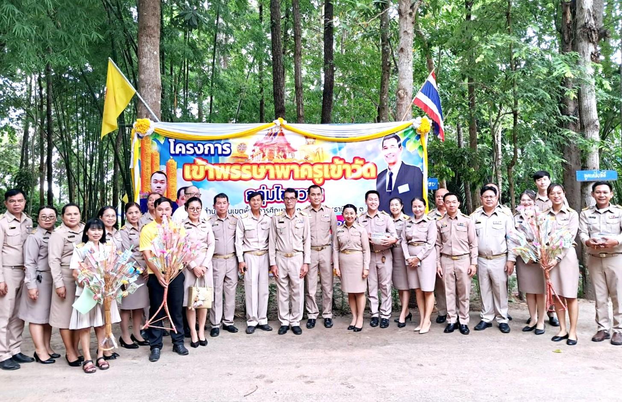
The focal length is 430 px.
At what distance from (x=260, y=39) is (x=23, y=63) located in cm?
575

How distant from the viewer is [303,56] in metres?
12.3

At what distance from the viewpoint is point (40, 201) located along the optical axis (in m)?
11.0

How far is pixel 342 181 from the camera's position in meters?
5.25

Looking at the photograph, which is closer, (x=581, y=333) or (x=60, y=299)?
(x=60, y=299)

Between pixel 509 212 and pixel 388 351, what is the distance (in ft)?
6.43

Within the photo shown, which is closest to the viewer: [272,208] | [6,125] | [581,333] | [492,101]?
[581,333]

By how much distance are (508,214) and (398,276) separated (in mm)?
1304

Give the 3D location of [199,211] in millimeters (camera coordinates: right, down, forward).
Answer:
(-1073, 101, 4125)

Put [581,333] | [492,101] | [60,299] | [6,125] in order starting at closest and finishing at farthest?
[60,299], [581,333], [492,101], [6,125]

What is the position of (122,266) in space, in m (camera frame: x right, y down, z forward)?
(-1.51, 0.52, 3.44)

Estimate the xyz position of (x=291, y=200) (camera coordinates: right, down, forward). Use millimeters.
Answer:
(-204, -7, 4547)

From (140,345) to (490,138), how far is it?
9622 millimetres

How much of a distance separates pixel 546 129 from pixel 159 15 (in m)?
5.39

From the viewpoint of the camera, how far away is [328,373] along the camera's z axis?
10.7 ft

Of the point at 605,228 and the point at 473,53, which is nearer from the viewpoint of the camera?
the point at 605,228

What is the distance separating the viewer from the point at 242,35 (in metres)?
10.2

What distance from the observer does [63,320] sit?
341cm

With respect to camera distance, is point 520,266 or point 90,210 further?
point 90,210

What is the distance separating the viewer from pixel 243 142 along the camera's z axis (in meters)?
5.23

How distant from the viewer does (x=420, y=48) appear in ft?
27.5

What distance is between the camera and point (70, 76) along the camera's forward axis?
337 inches

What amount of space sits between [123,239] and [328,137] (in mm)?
2602
